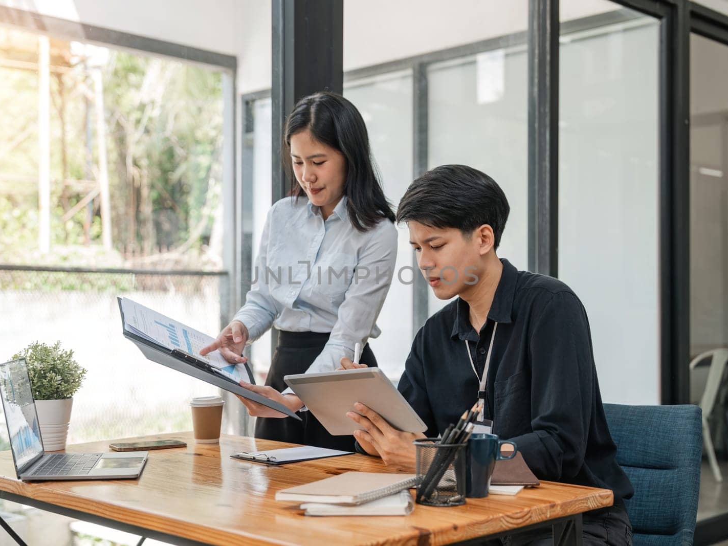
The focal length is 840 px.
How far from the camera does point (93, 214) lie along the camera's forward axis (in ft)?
6.77

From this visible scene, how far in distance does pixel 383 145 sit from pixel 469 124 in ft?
1.53

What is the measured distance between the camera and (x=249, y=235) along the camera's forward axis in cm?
240

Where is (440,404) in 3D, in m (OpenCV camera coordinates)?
(0.17, 0.29, 1.82)

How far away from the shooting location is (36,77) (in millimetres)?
2007

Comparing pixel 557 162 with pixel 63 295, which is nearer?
pixel 63 295

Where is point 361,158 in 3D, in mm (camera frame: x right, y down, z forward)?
(-5, -296, 2180)

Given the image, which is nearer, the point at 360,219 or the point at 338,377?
the point at 338,377

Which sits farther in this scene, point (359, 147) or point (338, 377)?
point (359, 147)

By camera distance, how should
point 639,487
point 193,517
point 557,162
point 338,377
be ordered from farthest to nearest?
point 557,162
point 639,487
point 338,377
point 193,517

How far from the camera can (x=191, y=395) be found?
2311 millimetres

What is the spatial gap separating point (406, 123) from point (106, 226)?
1120mm

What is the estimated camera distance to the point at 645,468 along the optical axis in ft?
6.49

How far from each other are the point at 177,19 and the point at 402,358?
4.12 feet

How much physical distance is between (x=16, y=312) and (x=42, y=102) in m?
0.51

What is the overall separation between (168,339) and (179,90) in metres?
0.83

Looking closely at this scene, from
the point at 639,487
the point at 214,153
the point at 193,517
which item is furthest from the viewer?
the point at 214,153

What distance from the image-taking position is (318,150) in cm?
212

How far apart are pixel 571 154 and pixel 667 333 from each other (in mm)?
971

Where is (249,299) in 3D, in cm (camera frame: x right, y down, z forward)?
(-31, 7, 227)

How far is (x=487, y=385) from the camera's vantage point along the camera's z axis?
1.73 metres

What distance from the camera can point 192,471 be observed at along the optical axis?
5.15 feet

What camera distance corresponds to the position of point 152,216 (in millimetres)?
2157
